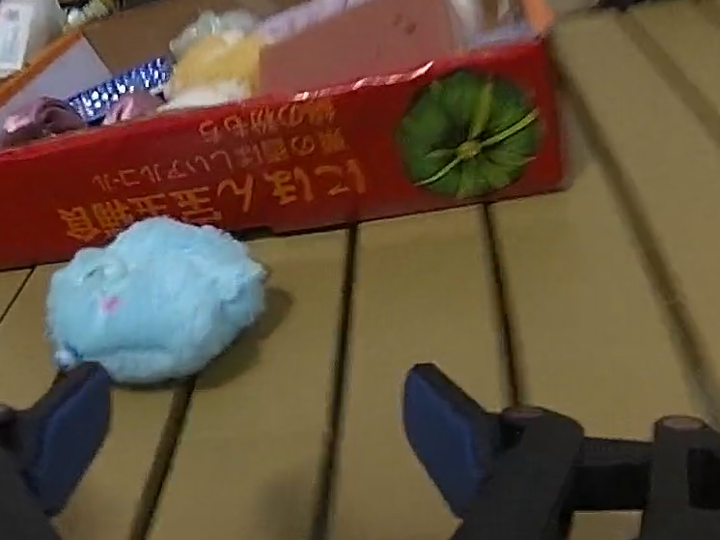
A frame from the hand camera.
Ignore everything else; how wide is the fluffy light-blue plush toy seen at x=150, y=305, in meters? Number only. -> 0.084
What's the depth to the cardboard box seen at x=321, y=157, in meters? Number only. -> 0.293
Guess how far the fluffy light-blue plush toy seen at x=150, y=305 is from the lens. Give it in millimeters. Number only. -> 250
